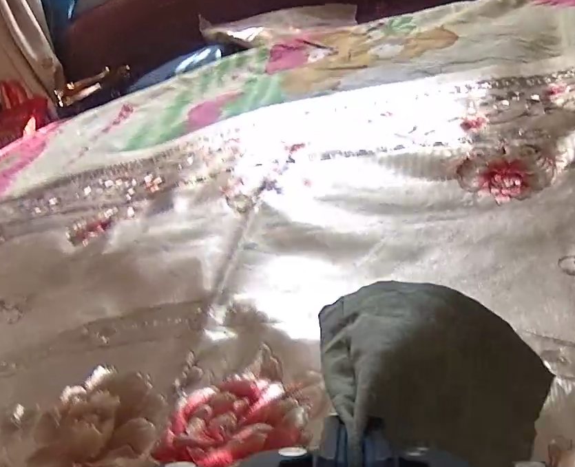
[INFO] the spot at (186,423)/the spot at (496,76) farther from lens: spot at (496,76)
[INFO] depth order the spot at (307,47) vs the spot at (181,50) - farther: spot at (181,50)
[INFO] farther of the spot at (542,432) and the spot at (500,255): spot at (500,255)
[INFO] the spot at (149,72) camera distance (cm): 191.7
[INFO] the spot at (181,50) to the spot at (149,72) dist (cm): 15.8
